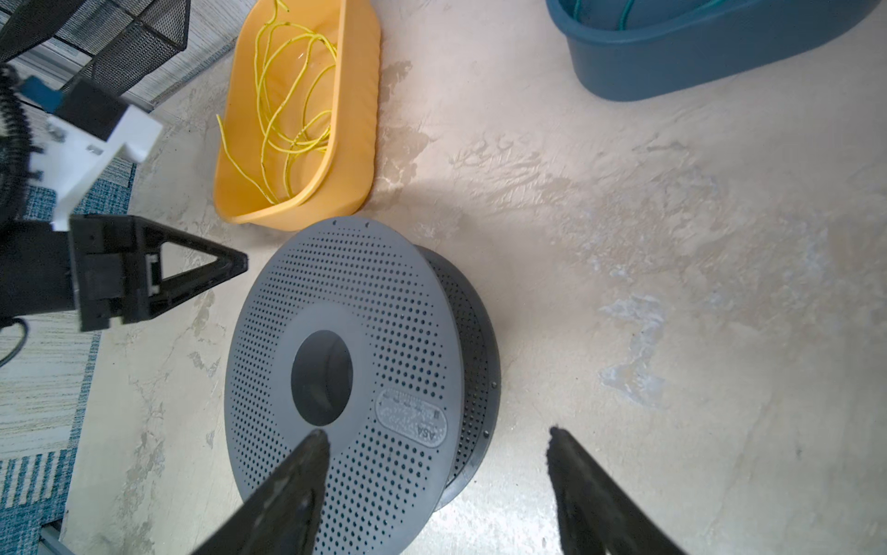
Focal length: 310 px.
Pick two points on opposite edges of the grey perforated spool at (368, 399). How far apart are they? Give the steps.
Physical size ≈ 20.7 cm
Edges: (235, 326), (481, 462)
Size in the image = √((481 − 235)² + (462 − 326)²) = 281 px
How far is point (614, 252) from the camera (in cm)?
19.3
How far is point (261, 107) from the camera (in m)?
0.33
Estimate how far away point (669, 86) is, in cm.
18.2
